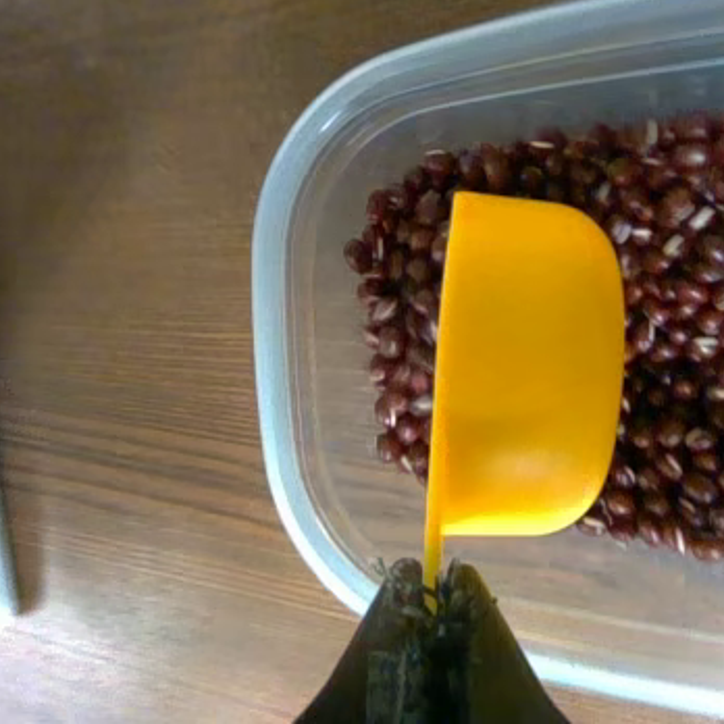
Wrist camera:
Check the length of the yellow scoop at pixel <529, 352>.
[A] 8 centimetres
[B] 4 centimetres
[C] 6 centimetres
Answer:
[C]
